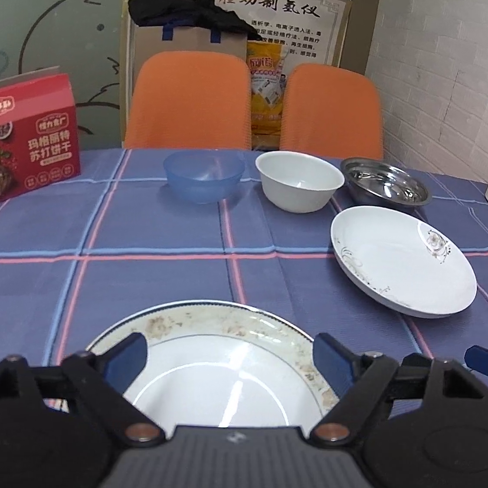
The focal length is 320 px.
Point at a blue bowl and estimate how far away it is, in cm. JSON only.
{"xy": [203, 181], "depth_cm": 35.1}
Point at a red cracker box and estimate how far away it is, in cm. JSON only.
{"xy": [1, 144], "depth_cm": 31.0}
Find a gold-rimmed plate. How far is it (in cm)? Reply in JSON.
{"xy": [211, 374], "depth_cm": 20.3}
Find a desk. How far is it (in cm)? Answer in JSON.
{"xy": [11, 283], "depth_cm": 24.9}
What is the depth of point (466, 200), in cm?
52.9
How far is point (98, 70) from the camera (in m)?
1.14
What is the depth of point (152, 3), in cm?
85.5
